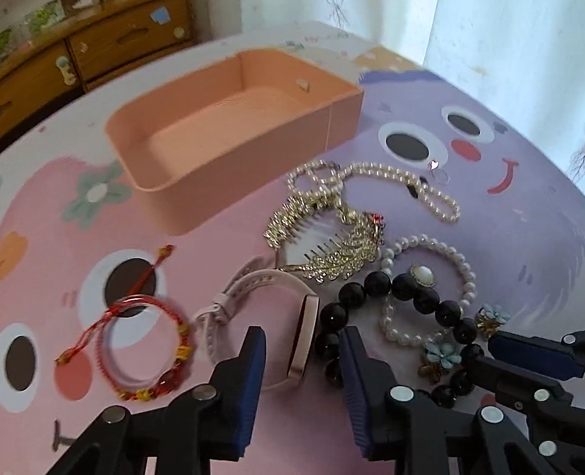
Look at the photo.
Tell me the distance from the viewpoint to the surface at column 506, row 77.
10.4 inches
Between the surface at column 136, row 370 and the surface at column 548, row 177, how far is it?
16.4 inches
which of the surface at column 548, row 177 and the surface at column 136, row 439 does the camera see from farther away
the surface at column 548, row 177
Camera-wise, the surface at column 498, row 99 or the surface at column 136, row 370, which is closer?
the surface at column 136, row 370
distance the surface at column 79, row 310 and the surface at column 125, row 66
31.0 inches
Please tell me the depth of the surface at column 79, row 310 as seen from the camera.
6.4 inches
